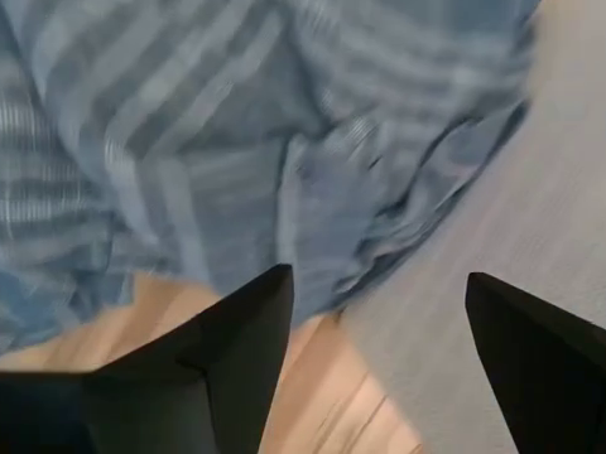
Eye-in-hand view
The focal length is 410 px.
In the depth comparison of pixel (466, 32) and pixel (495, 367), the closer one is pixel (495, 367).
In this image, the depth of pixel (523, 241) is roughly 22.9 cm.
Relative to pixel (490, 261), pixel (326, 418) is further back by 11.1 cm.
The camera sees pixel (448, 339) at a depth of 24.0 cm.
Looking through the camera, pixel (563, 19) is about 27.2 cm away.
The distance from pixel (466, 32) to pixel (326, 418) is 31.1 cm.
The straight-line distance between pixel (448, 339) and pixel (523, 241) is 7.3 cm.
